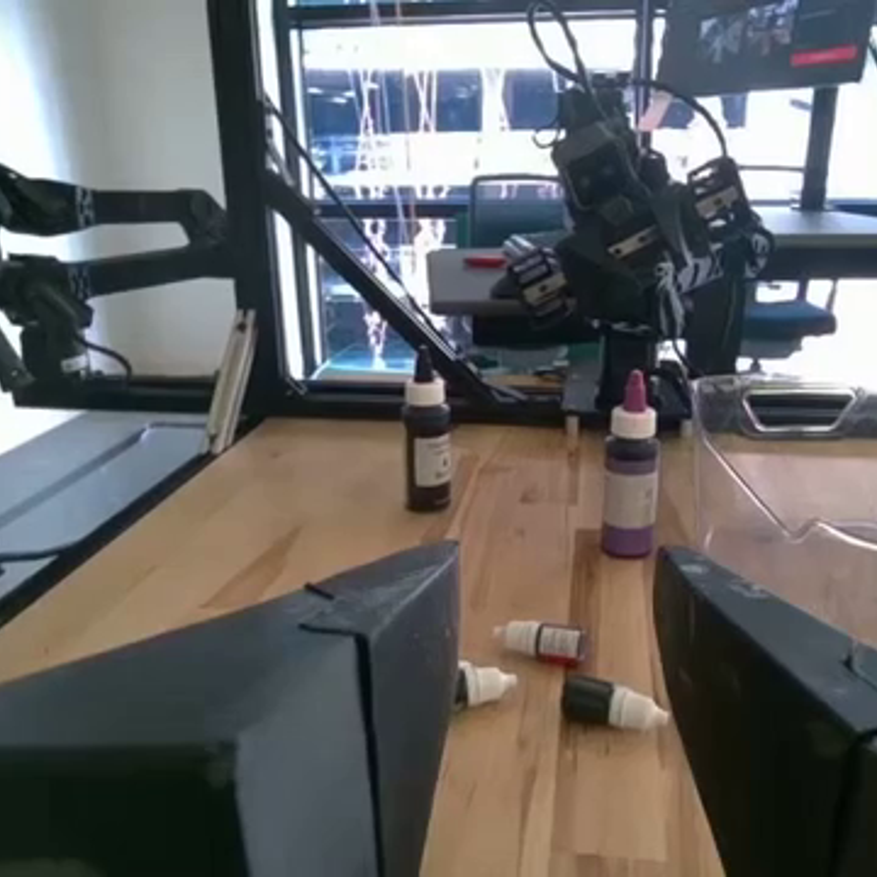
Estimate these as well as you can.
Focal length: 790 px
**Question:** sideways move needed to align with the purple bottle?
**Answer:** 3.0 inches to the right, approximately.

**Question:** If the end effector travels 24 inches straight along where it's pointed, does it stop short of the purple bottle? (yes/no)
**Answer:** no

